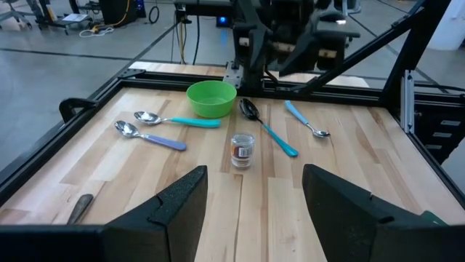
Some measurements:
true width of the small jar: 0.038 m.
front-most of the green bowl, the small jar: The small jar.
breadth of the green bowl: 0.108 m.
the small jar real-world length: 0.062 m.
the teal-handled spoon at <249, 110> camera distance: 0.556 m.
